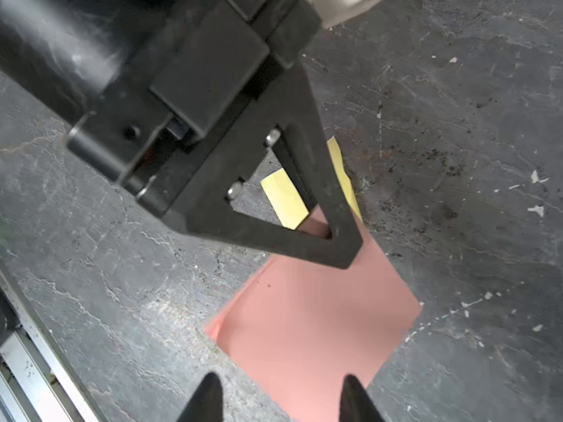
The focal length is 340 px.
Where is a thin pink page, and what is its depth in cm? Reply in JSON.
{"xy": [314, 323], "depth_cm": 14.4}
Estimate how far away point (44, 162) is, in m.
0.350
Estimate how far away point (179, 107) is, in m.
0.076
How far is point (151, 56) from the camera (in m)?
0.074
